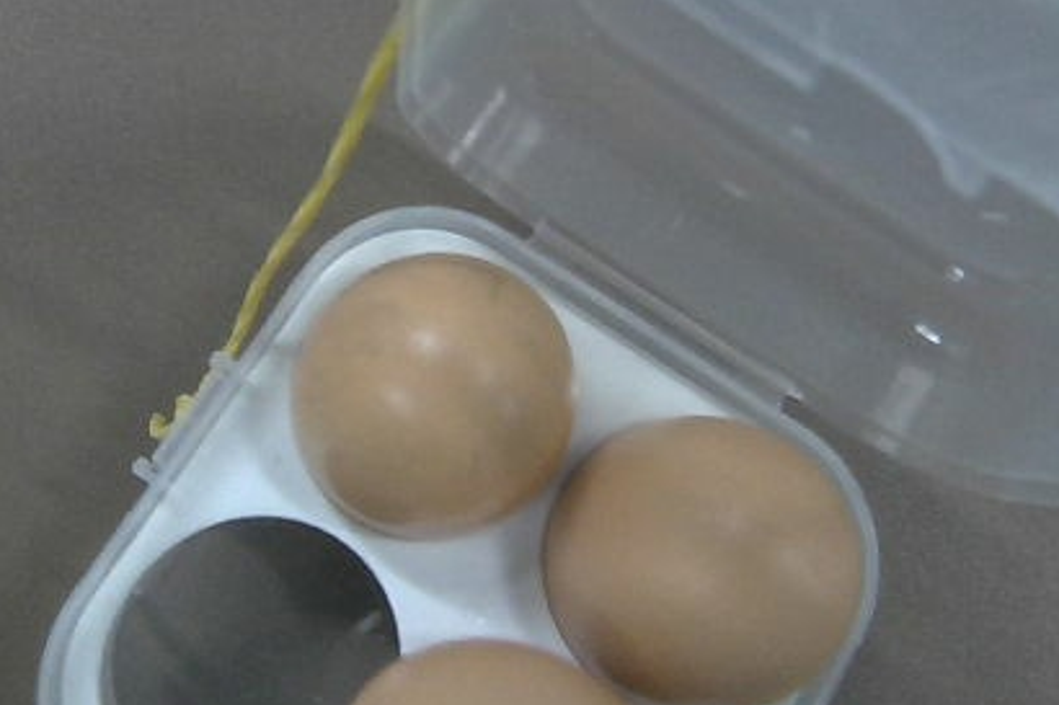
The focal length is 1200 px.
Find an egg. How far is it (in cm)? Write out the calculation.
Position in the image: (432, 398)
Edge pixels: (432, 254), (432, 535)
Size in the image = 535 − 254 = 281 px
Physical size ≈ 3.9 cm
Distance = focal length × physical size ÷ size in the image = 1200 × 3.9 ÷ 281 = 16.7 cm
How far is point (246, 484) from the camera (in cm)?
17.9
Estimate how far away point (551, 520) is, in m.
0.182
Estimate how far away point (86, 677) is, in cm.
16.8
